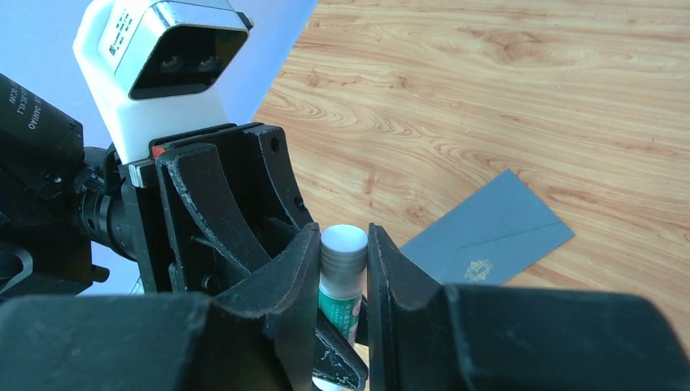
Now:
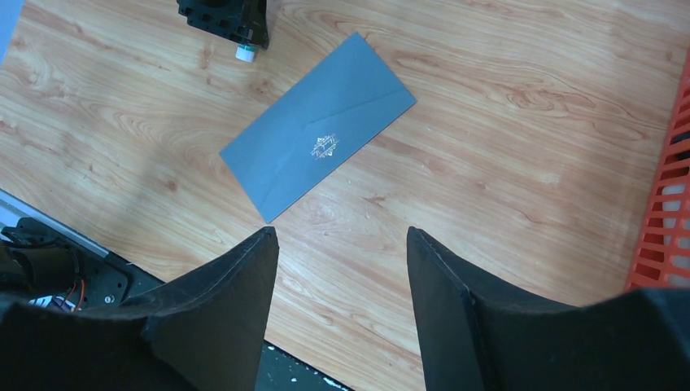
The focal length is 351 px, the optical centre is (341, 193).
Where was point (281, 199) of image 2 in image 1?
hidden
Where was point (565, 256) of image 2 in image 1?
out of view
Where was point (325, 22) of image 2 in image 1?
[477, 160]
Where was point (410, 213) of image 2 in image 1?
hidden
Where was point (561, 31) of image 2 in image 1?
out of view
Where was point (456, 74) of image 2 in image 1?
[618, 211]
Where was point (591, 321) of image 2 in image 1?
on the gripper
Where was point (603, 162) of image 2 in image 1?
out of view
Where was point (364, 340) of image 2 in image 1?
out of view
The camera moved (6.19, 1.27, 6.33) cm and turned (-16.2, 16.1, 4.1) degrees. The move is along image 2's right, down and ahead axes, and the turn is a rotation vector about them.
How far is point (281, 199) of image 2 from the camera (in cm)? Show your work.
Match in image 1: hidden, so can't triangulate
Depth: about 41.1 cm
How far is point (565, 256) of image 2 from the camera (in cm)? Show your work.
Match in image 1: out of view, so can't triangulate
Depth: about 34.6 cm
